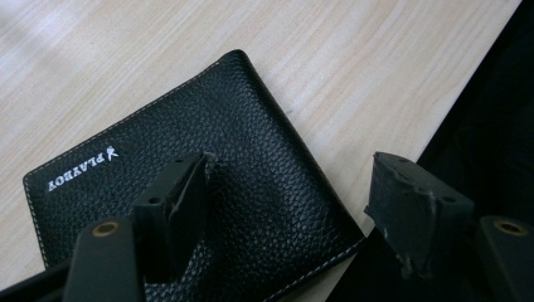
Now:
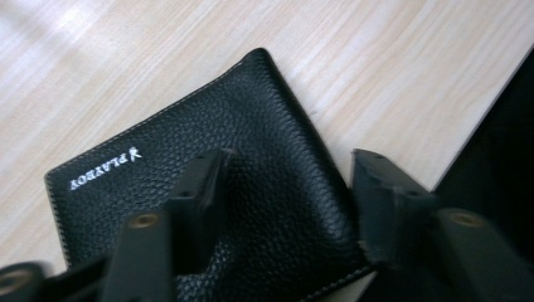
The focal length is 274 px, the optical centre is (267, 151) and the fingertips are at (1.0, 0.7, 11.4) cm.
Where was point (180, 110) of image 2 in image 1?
[157, 108]
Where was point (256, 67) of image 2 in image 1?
[233, 67]
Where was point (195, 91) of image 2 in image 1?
[173, 89]
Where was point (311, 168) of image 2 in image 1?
[288, 164]
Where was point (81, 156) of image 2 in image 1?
[59, 157]
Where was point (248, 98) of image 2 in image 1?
[226, 97]
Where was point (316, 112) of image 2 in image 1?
[293, 111]
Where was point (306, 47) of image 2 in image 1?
[282, 49]
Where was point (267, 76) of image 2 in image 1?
[244, 76]
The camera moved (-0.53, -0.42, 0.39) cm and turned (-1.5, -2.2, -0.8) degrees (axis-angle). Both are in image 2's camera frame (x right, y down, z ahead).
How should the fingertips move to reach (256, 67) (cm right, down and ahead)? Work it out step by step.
In image 1: (233, 67)
Lens distortion: small
With the camera's turn undone = (233, 67) rotated by (1.5, 2.2, 0.8) degrees = (245, 59)
Parallax in x = 245 − 256 = -11 px
Pixels from centre = 245 − 267 = -22 px
Depth = (focal length × move right − pixels from centre × move ahead) / parallax = (274 × (-0.53) − (-22) × 0.39) / (-11) = (-145.22 − (-8.58)) / (-11) = -136.64 / (-11) = 12.4 cm
Right of the camera = (x − centre x) × depth / focal length = (256 − 267) × 12.4 / 274 = -0.5 cm
Down from the camera = (y − centre y) × depth / focal length = (67 − 151) × 12.4 / 274 = -3.8 cm
From the fingertips = (right, down, depth) − fingertips = (-0.5, -3.8, 12.4) − (1.0, 0.7, 11.4) = (-1.5, -4.5, 1.0) cm
Would the fingertips close on that exact spot? no
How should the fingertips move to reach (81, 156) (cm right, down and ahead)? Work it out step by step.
In image 1: (59, 157)
Lens distortion: small
With the camera's turn undone = (59, 157) rotated by (1.5, 2.2, 0.8) degrees = (75, 147)
Parallax in y = 147 − 156 = -9 px, too small to triangulate
Estimated depth ≈ 12.1 cm
Right of the camera = (x − centre x) × depth / focal length = (81 − 267) × 12.1 / 274 = -8.2 cm
Down from the camera = (y − centre y) × depth / focal length = (156 − 151) × 12.1 / 274 = 0.2 cm
From the fingertips = (right, down, depth) − fingertips = (-8.2, 0.2, 12.1) − (1.0, 0.7, 11.4) = (-9.2, -0.5, 0.7) cm
Would the fingertips close on that exact spot? no
